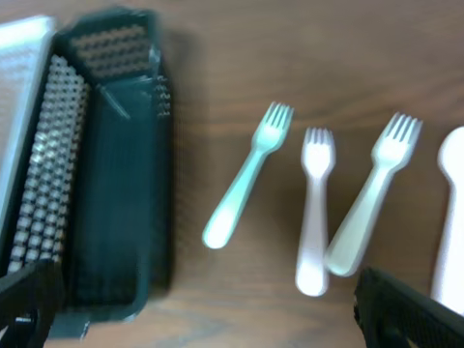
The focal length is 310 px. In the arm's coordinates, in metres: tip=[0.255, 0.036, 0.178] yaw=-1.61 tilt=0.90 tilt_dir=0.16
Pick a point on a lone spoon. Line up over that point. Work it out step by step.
Lone spoon: at (460, 213)
Spot straight below the gripper: (259, 309)
Offset right in the picture ≈ 0.169 m
Offset up in the picture ≈ 0.074 m
Picture right, in the arm's axes = (cos(yaw), sin(yaw)) = (cos(-1.61), sin(-1.61)) = (-0.039, -0.999)
Picture up, in the arm's axes = (-sin(yaw), cos(yaw)) = (0.999, -0.039)
Move = offset right * picture right + offset up * picture up = 0.169 * (-0.039, -0.999) + 0.074 * (0.999, -0.039) = (0.067, -0.172) m
Target = tip + move = (0.255, 0.036) + (0.067, -0.172) = (0.322, -0.136) m
Length of the move = sqrt(0.067^2 + (-0.172)^2) = 0.185 m
Already lined up (within 0.02 m)? 0.185 >= 0.02, so no
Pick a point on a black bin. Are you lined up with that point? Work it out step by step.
Black bin: at (114, 165)
Spot straight below the gripper: (259, 309)
Offset right in the picture ≈ -0.149 m
Offset up in the picture ≈ 0.145 m
Picture right, in the arm's axes = (cos(yaw), sin(yaw)) = (cos(-1.61), sin(-1.61)) = (-0.039, -0.999)
Picture up, in the arm's axes = (-sin(yaw), cos(yaw)) = (0.999, -0.039)
Move = offset right * picture right + offset up * picture up = -0.149 * (-0.039, -0.999) + 0.145 * (0.999, -0.039) = (0.151, 0.143) m
Target = tip + move = (0.255, 0.036) + (0.151, 0.143) = (0.406, 0.179) m
Length of the move = sqrt(0.151^2 + 0.143^2) = 0.208 m
Lined up (within 0.02 m)? 0.208 >= 0.02, so no
